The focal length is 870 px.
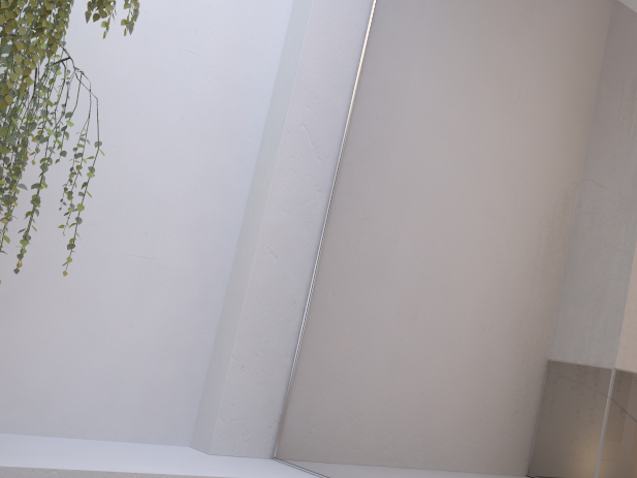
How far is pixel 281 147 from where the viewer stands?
12.7ft

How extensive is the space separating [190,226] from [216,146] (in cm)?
36

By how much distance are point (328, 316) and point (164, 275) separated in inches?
27.2

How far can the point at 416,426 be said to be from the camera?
3.10 meters

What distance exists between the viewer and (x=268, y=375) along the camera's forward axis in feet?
12.6

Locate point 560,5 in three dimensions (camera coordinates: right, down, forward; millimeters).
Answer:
(829, -829, 2996)

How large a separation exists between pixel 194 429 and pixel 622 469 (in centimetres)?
209

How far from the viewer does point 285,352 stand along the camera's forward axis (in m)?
3.89

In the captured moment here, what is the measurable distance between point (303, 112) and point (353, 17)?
1.71 feet

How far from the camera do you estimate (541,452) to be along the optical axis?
2556 mm

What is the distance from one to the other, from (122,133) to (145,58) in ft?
1.06

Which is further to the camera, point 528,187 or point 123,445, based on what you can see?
point 123,445

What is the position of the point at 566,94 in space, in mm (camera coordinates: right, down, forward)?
(820, -493, 2856)

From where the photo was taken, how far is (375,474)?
323 centimetres

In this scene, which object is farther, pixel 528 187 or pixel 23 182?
pixel 23 182

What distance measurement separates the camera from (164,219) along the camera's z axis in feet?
12.6

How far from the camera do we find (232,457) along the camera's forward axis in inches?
147

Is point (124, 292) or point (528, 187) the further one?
point (124, 292)

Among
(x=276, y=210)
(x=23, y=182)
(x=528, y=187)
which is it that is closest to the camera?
(x=528, y=187)

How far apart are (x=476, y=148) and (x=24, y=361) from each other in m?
1.85

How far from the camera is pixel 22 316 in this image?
356cm

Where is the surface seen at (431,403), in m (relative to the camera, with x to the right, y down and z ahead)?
(0.41, 0.58, 3.06)

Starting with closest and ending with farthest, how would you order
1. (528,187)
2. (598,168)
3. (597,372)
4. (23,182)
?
(597,372), (598,168), (528,187), (23,182)
